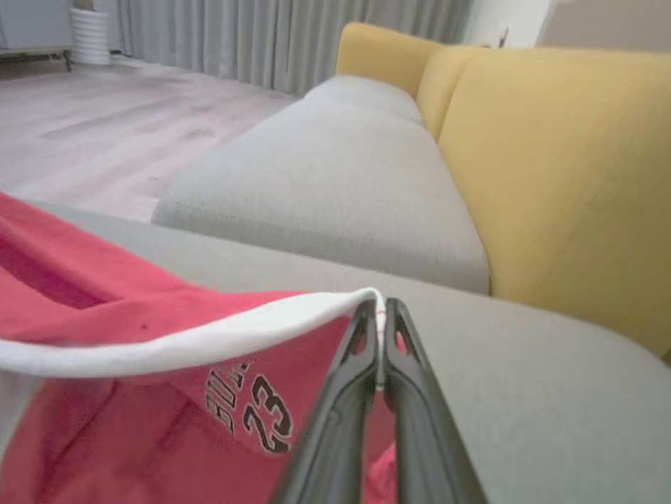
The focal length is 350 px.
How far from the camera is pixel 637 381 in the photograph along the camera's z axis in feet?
1.023

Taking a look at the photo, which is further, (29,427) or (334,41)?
(334,41)

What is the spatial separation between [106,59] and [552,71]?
10.895 feet

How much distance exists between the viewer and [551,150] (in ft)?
1.700

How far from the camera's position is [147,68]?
320.4 cm

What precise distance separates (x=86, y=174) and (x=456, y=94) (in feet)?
4.459

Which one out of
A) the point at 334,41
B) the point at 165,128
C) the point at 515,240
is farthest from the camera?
the point at 334,41

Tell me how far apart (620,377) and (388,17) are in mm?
3530

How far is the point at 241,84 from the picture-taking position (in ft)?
11.068

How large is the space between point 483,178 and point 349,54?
216.4 centimetres

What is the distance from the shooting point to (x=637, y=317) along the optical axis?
476 millimetres

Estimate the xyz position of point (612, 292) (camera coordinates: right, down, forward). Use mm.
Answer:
(401, 57, 462)

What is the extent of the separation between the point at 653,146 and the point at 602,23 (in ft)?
3.021

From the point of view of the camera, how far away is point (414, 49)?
239.8cm

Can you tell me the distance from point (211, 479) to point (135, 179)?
1.416 m

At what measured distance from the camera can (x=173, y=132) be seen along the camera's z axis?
189.7cm

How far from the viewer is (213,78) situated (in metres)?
3.334

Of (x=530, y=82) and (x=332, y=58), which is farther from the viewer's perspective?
(x=332, y=58)

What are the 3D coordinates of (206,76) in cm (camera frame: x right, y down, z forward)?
(-113.0, -154.3, 338.0)

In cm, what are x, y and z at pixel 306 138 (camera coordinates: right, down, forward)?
(-6.2, -25.4, 83.6)

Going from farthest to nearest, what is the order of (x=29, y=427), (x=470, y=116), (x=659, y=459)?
(x=470, y=116) > (x=659, y=459) > (x=29, y=427)

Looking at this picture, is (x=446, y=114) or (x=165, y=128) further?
(x=165, y=128)

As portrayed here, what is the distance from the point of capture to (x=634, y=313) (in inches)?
18.66
